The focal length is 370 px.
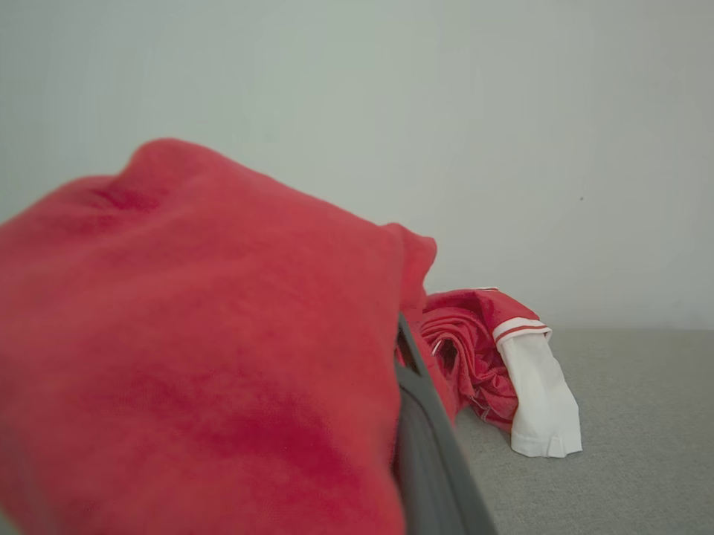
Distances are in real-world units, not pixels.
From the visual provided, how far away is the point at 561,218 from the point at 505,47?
30.4cm

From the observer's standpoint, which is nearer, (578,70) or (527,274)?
(578,70)

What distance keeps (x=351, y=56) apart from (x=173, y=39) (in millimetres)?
238

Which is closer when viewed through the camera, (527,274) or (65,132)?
(65,132)

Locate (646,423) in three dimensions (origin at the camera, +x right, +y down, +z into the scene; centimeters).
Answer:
(30.5, 16.3, 34.7)

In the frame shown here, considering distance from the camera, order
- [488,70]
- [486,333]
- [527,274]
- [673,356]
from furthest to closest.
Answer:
[527,274] → [488,70] → [673,356] → [486,333]

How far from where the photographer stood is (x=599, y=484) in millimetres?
277

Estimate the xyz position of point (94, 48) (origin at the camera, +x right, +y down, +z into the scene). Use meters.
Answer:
(-0.346, -0.289, 0.496)

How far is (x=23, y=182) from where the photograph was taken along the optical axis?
1.744ft

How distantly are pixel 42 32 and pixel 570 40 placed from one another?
745 mm

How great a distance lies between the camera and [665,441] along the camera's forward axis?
32.2 centimetres

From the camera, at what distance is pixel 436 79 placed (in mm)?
561

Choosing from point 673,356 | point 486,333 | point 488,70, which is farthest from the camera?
point 488,70

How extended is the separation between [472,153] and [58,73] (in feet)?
1.968

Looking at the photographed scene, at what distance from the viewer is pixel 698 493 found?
0.870 feet

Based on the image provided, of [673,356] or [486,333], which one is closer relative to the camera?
[486,333]

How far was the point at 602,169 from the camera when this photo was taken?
2.086 feet

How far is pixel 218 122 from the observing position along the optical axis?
0.543m

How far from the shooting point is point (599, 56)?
0.575m

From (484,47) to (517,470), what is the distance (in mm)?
573

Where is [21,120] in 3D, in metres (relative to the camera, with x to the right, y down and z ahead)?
(-0.460, -0.203, 0.508)

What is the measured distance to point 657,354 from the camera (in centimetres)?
48.1

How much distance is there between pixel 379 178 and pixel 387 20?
0.709 ft
